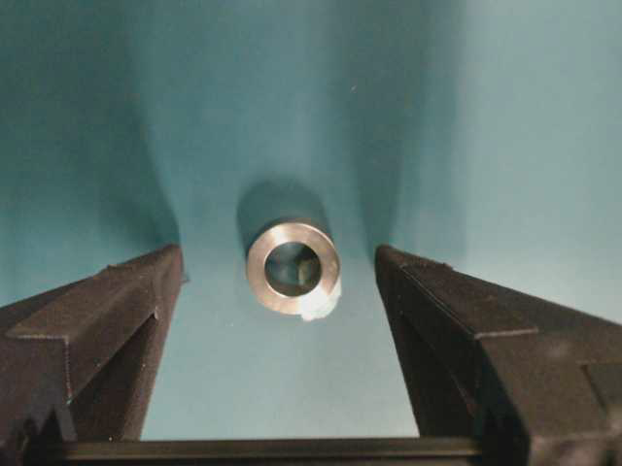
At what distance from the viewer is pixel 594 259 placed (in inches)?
6.29

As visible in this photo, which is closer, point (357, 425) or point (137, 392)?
point (137, 392)

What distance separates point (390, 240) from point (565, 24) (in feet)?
0.216

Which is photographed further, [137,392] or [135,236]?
[135,236]

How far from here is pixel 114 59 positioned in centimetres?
14.6

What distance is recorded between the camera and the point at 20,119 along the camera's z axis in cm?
14.9

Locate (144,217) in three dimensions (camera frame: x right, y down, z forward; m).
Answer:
(-0.039, -0.003, 0.155)

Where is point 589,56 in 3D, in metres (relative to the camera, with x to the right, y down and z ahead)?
(0.069, -0.041, 0.147)

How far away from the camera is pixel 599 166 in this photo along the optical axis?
153mm

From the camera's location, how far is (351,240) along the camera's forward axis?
0.158 m

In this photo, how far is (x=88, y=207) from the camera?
154mm

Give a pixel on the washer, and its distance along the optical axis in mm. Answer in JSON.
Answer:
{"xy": [293, 266], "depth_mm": 162}

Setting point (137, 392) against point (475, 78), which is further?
point (475, 78)

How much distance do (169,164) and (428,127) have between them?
64mm

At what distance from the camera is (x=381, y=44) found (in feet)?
0.477

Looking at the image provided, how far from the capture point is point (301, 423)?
173 mm

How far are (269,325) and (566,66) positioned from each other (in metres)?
0.098

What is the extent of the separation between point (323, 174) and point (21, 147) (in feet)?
0.242

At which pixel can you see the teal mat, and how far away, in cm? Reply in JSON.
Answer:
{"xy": [506, 146], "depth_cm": 15.2}

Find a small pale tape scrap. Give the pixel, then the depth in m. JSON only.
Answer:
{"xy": [318, 307], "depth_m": 0.155}
